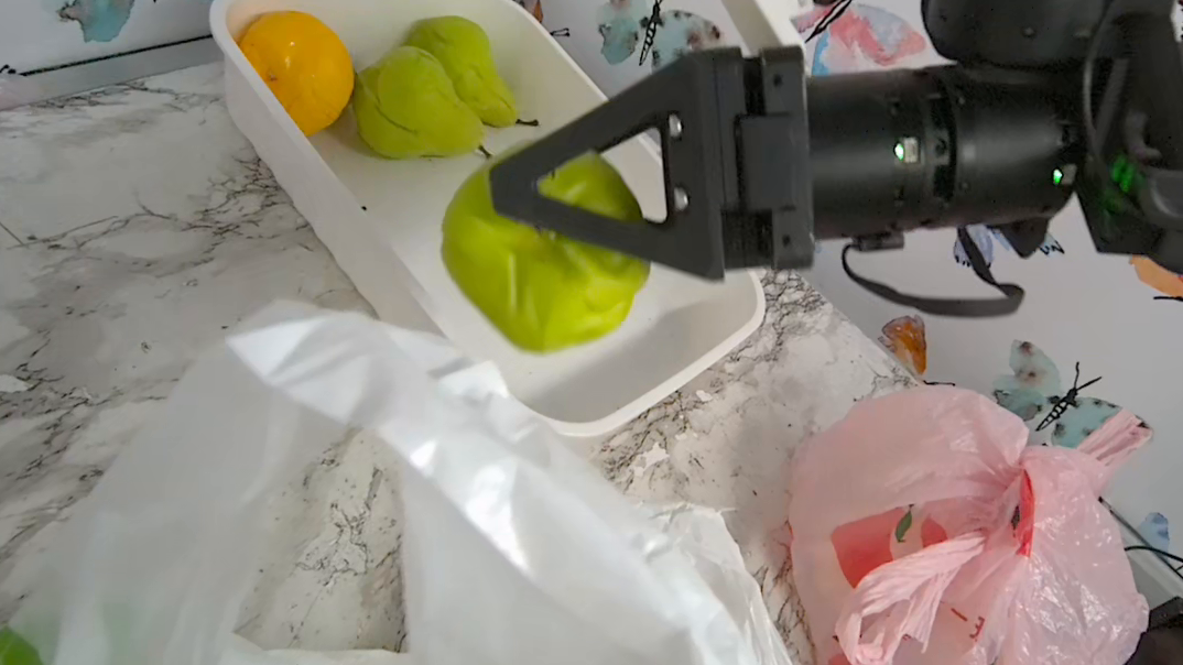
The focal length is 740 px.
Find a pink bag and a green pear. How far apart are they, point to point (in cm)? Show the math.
Pink bag: at (974, 608), depth ≈ 40.5 cm
Green pear: at (416, 117), depth ≈ 50.6 cm
Difference in the image plane ≈ 44.1 cm
Depth difference = 50.6 - 40.5 = 10.1 cm
Total distance = sqrt(difference in the image plane^2 + depth difference^2) = sqrt(44.1^2 + 10.1^2) = 45.2 cm
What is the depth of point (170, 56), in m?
0.498
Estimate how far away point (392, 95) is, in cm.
49.8
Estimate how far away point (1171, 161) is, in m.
0.207
